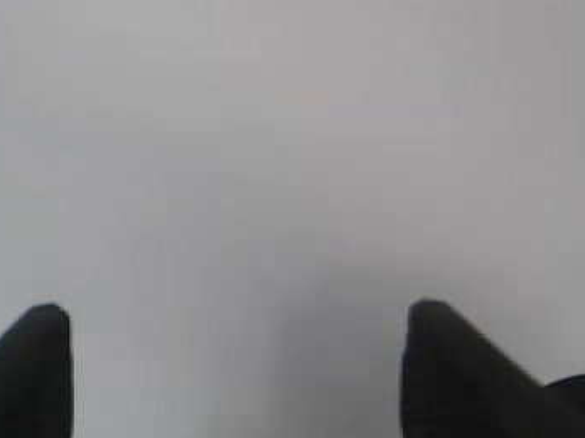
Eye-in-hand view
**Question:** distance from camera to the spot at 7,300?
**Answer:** 35.1 cm.

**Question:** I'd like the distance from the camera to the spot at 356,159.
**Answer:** 34.7 cm.

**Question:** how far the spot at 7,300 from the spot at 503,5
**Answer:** 24.0 cm.

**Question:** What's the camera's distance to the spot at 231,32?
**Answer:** 33.5 cm.

